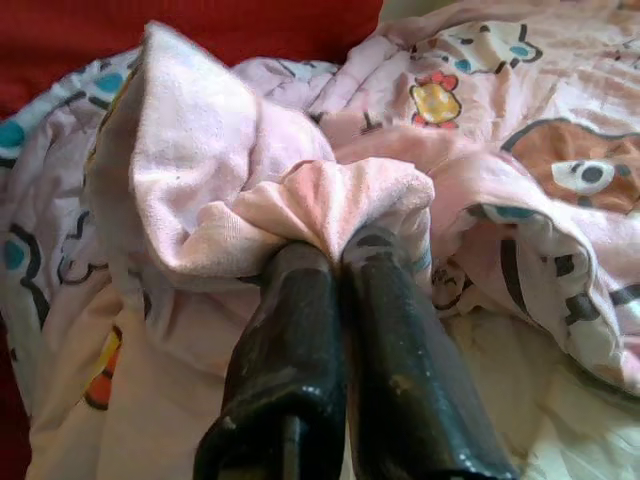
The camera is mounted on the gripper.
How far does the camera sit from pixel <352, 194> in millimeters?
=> Roughly 93 mm.
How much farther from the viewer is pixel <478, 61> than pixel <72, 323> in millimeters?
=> Roughly 267 mm.
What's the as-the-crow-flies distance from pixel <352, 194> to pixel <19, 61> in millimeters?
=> Roughly 395 mm.
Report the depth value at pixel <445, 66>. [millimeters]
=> Roughly 575 mm.
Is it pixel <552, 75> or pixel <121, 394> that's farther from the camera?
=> Pixel <552, 75>.
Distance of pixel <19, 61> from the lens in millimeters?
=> Roughly 348 mm.
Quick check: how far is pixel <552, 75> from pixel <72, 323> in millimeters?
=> Roughly 641 mm.
